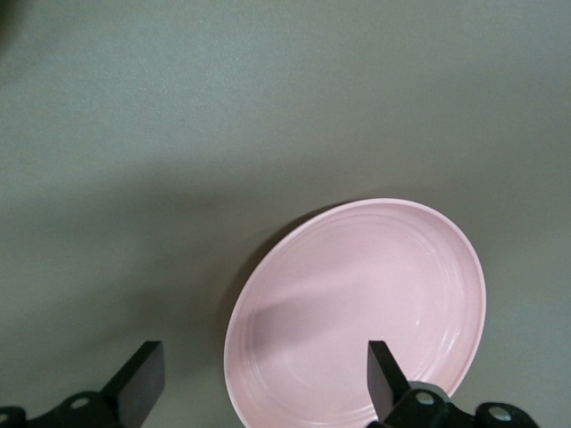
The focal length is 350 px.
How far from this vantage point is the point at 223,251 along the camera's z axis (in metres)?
0.217

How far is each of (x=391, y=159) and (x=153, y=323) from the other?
0.619 ft

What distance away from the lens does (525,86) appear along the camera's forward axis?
0.848ft

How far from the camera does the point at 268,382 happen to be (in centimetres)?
23.6

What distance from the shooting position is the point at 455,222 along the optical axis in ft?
0.873

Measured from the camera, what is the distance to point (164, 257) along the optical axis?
207 millimetres

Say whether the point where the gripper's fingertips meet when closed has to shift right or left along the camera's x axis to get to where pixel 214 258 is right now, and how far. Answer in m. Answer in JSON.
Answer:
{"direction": "left", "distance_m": 0.036}

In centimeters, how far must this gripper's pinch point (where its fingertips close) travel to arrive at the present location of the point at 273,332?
7.2

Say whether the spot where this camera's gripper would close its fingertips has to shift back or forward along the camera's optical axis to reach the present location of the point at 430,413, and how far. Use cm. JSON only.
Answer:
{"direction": "back", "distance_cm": 6.7}

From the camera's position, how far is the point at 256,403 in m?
0.226

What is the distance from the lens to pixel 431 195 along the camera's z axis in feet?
0.835

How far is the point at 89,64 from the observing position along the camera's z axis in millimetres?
176

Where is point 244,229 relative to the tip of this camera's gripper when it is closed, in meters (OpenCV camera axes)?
(-0.017, -0.055, 0.054)

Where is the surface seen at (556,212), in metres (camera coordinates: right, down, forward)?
(0.230, -0.005, 0.295)

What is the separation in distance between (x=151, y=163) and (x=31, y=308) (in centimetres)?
10.4

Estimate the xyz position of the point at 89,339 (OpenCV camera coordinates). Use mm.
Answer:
(-118, 72, 203)

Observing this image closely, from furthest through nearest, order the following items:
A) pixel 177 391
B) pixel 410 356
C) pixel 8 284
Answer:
pixel 410 356 > pixel 177 391 > pixel 8 284

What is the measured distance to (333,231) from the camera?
0.757 ft

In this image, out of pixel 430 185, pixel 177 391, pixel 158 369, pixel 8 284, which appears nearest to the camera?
pixel 158 369

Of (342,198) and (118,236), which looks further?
(342,198)

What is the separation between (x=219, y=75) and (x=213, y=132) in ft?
0.105

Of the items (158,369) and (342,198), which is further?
(342,198)

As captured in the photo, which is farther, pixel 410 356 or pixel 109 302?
pixel 410 356

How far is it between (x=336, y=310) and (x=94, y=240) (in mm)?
162

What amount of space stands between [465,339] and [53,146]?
11.97 inches

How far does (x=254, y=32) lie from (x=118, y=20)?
71 mm

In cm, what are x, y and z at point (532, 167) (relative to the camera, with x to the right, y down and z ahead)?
(19.7, -4.1, 27.7)
